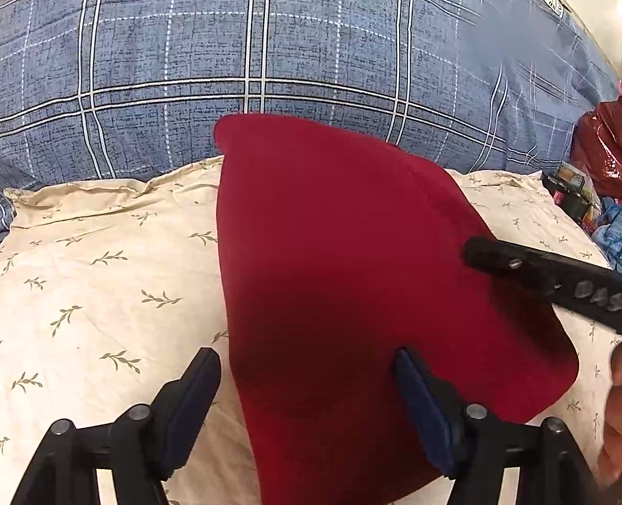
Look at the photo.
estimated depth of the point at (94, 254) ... 0.172 m
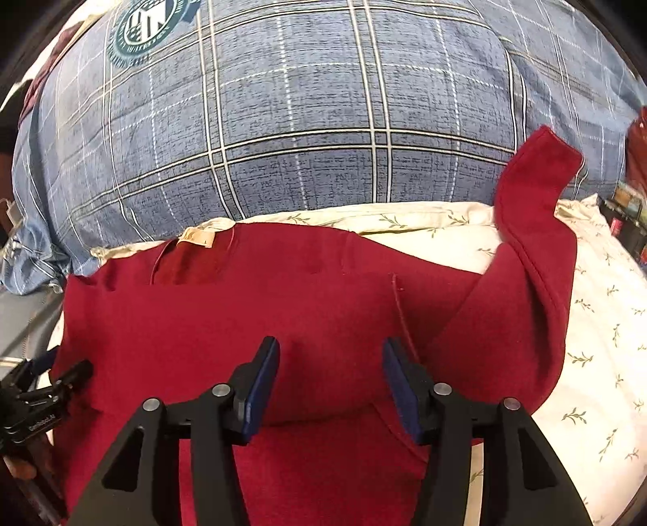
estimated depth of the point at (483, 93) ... 0.156 m
